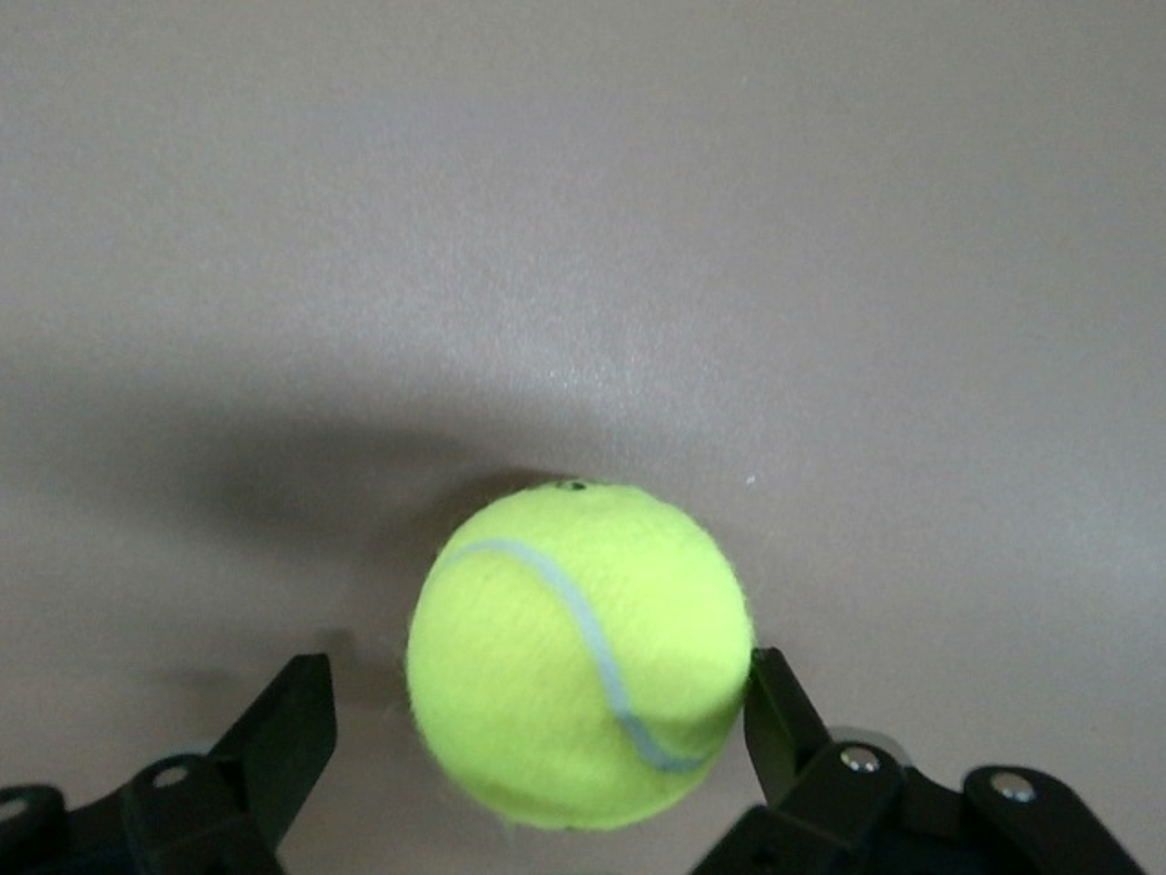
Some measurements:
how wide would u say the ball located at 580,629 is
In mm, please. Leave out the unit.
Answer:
65
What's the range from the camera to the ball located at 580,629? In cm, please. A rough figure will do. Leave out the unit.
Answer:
12
